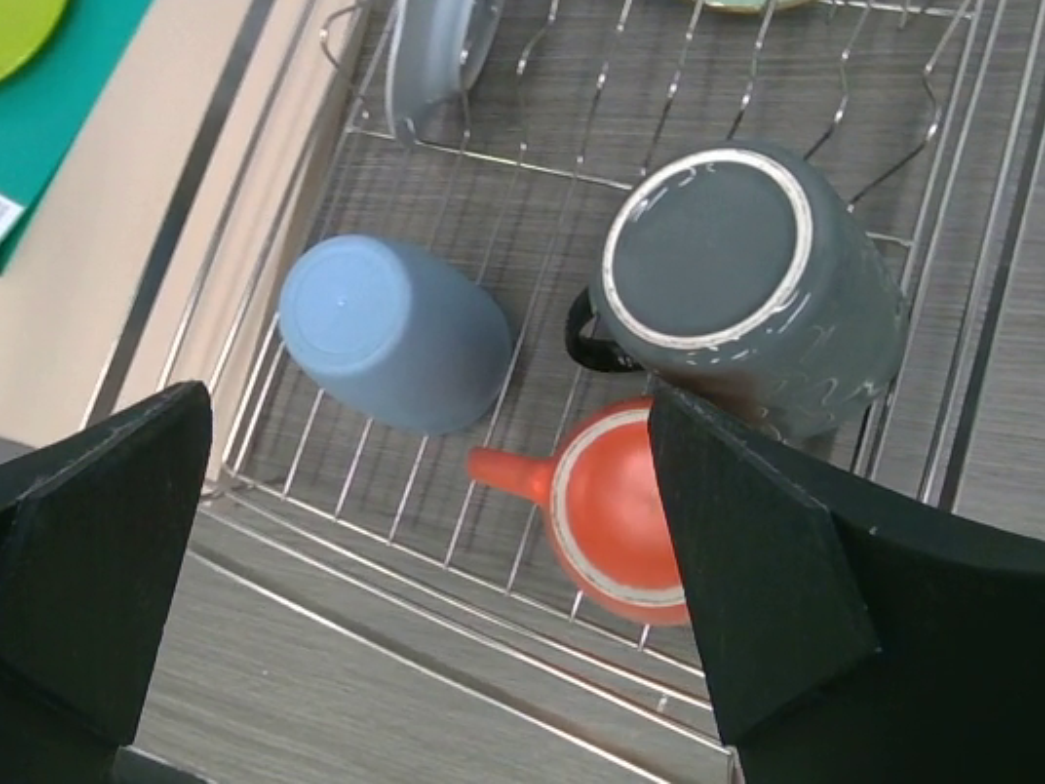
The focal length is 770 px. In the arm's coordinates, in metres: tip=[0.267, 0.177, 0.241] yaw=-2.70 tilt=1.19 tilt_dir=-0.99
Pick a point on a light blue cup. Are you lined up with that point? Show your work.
Light blue cup: at (387, 326)
Where the gripper would land if lowered straight down: (538, 460)
Gap right in the image ≈ -0.048 m
Gap up in the image ≈ 0.045 m
Image right, in the arm's axes = (cos(yaw), sin(yaw)) = (cos(-2.70), sin(-2.70)) = (-0.904, -0.427)
Image up, in the arm's axes = (-sin(yaw), cos(yaw)) = (0.427, -0.904)
Move = gap right * image right + gap up * image up = -0.048 * (-0.904, -0.427) + 0.045 * (0.427, -0.904) = (0.063, -0.020) m
New position = tip + move = (0.267, 0.177) + (0.063, -0.020) = (0.330, 0.157) m
Length of the move = sqrt(0.063^2 + (-0.020)^2) = 0.066 m
Lined up (within 0.02 m)? 0.066 >= 0.02, so no
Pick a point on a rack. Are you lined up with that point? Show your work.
Rack: at (613, 73)
Where the gripper would land if lowered straight down: (538, 460)
Gap right in the image ≈ 0.022 m
Gap up in the image ≈ 0.211 m
Image right, in the arm's axes = (cos(yaw), sin(yaw)) = (cos(-2.70), sin(-2.70)) = (-0.904, -0.427)
Image up, in the arm's axes = (-sin(yaw), cos(yaw)) = (0.427, -0.904)
Move = gap right * image right + gap up * image up = 0.022 * (-0.904, -0.427) + 0.211 * (0.427, -0.904) = (0.070, -0.200) m
New position = tip + move = (0.267, 0.177) + (0.070, -0.200) = (0.337, -0.023) m
Length of the move = sqrt(0.070^2 + (-0.200)^2) = 0.212 m
Lined up (within 0.02 m)? 0.212 >= 0.02, so no
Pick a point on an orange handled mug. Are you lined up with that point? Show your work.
Orange handled mug: at (595, 490)
Where the gripper would land if lowered straight down: (538, 460)
Gap right in the image ≈ 0.019 m
Gap up in the image ≈ -0.010 m
Image right, in the arm's axes = (cos(yaw), sin(yaw)) = (cos(-2.70), sin(-2.70)) = (-0.904, -0.427)
Image up, in the arm's axes = (-sin(yaw), cos(yaw)) = (0.427, -0.904)
Move = gap right * image right + gap up * image up = 0.019 * (-0.904, -0.427) + (-0.010) * (0.427, -0.904) = (-0.021, 0.001) m
New position = tip + move = (0.267, 0.177) + (-0.021, 0.001) = (0.246, 0.178) m
Length of the move = sqrt((-0.021)^2 + 0.001^2) = 0.021 m
Lined up (within 0.02 m)? 0.021 >= 0.02, so no
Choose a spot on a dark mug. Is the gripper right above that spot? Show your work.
Dark mug: at (741, 285)
Where the gripper would land if lowered straight down: (538, 460)
Gap right in the image ≈ 0.066 m
Gap up in the image ≈ 0.054 m
Image right, in the arm's axes = (cos(yaw), sin(yaw)) = (cos(-2.70), sin(-2.70)) = (-0.904, -0.427)
Image up, in the arm's axes = (-sin(yaw), cos(yaw)) = (0.427, -0.904)
Move = gap right * image right + gap up * image up = 0.066 * (-0.904, -0.427) + 0.054 * (0.427, -0.904) = (-0.037, -0.077) m
New position = tip + move = (0.267, 0.177) + (-0.037, -0.077) = (0.230, 0.100) m
Length of the move = sqrt((-0.037)^2 + (-0.077)^2) = 0.085 m
Lined up (within 0.02 m)? 0.085 >= 0.02, so no
